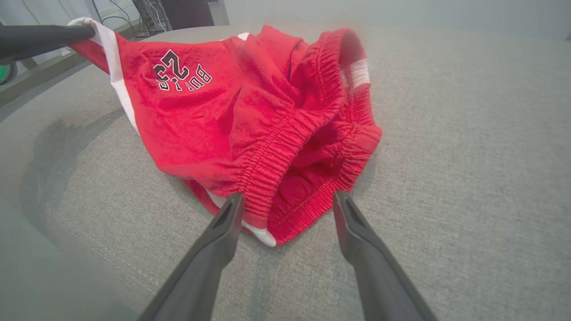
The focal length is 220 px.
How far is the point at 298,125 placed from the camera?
0.13 meters

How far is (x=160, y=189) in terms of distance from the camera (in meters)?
0.18

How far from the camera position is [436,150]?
0.496 feet

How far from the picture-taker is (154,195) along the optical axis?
181mm

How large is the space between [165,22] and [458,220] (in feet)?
4.33

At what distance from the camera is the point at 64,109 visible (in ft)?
1.08

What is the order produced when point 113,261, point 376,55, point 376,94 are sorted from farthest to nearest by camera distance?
point 376,55 → point 376,94 → point 113,261

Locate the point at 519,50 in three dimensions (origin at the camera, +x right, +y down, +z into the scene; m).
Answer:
(0.263, -0.123, 0.232)

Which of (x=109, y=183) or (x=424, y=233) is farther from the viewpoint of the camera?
(x=109, y=183)

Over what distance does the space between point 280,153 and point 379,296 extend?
0.08 metres

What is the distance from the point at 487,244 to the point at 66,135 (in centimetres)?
43.1

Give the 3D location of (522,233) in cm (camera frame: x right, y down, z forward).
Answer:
(12.8, 4.0, 11.2)

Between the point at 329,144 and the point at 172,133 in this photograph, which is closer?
the point at 329,144

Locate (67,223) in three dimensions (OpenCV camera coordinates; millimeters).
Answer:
(-198, 58, 192)

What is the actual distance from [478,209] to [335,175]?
8.3 centimetres

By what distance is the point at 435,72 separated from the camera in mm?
216

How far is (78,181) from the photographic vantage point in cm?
21.6

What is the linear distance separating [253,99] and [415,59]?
7.95 inches

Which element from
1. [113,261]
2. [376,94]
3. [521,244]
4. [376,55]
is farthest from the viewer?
[376,55]

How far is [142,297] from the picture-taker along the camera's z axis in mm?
139

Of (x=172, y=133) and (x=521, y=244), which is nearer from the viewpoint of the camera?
(x=521, y=244)

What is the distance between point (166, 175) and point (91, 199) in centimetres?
8.0

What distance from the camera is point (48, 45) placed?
18.7 cm
